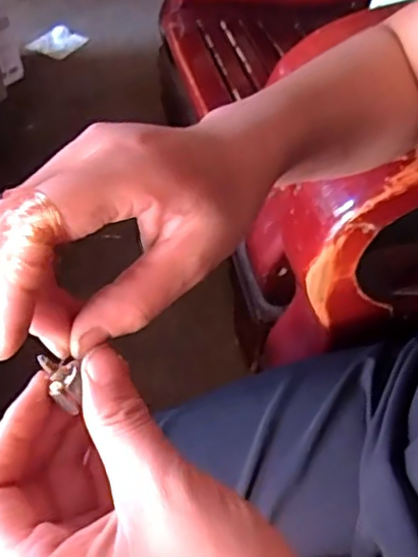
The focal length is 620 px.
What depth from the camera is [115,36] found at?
1.63 meters

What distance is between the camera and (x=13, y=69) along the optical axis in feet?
4.66

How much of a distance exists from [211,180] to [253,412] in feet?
1.07

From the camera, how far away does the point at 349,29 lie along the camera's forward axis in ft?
2.13

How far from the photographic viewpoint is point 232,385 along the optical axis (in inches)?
21.94

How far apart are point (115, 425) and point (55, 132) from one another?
1.26 meters

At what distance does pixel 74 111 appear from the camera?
1453 millimetres

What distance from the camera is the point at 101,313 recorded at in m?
0.22

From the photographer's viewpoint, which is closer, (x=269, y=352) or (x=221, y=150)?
(x=221, y=150)

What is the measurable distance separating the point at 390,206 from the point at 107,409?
359 millimetres

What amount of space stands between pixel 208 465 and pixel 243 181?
31.5 cm

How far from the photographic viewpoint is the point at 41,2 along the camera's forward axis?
164.7cm

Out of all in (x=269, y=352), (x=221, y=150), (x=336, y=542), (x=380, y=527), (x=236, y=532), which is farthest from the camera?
(x=269, y=352)

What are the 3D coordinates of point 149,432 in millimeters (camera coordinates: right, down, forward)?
(-21, 51, 216)

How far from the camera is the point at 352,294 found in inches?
23.20

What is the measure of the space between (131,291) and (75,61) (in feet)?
4.82

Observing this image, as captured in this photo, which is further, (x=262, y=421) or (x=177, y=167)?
(x=262, y=421)

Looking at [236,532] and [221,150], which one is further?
[221,150]

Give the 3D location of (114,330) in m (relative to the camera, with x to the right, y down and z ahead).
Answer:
(-0.035, 0.018, 0.228)

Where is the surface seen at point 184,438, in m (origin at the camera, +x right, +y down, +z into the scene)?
(-0.022, 0.129, 0.527)

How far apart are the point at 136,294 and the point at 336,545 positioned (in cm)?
33.0

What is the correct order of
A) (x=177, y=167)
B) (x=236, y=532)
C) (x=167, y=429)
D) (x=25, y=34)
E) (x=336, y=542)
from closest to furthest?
(x=236, y=532), (x=177, y=167), (x=336, y=542), (x=167, y=429), (x=25, y=34)

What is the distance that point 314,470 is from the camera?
492 millimetres
